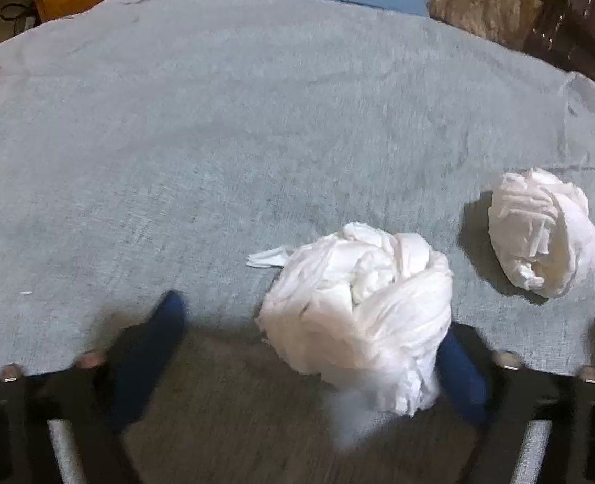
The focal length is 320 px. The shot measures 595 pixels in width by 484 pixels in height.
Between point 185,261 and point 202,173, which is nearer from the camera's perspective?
point 185,261

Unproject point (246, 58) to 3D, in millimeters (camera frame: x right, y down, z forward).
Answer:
(-39, -136, 211)

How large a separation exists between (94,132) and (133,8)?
287mm

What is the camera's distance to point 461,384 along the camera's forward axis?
75 mm

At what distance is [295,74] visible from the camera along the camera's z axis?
19.9 centimetres

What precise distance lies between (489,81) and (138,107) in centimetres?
26.9

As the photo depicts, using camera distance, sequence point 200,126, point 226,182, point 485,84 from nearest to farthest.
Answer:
1. point 226,182
2. point 200,126
3. point 485,84

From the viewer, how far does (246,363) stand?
0.348 ft

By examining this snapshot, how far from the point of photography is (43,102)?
0.200 meters

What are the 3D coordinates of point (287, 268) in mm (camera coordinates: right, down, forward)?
(-3, 8, 99)

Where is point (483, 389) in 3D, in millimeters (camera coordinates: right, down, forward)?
(47, 39, 67)

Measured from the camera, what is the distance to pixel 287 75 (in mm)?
198

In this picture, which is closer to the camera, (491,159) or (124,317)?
(124,317)

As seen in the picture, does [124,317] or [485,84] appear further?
[485,84]

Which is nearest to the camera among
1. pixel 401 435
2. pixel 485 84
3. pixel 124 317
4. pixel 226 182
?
pixel 401 435

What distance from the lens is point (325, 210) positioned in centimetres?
13.9

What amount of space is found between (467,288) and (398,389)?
0.059 meters

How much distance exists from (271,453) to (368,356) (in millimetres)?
49

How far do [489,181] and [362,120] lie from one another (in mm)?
80

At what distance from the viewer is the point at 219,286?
12.1cm

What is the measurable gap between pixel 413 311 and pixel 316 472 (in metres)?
0.062

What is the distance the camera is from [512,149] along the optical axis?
0.163 metres

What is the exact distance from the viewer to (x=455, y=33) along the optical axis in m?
0.253
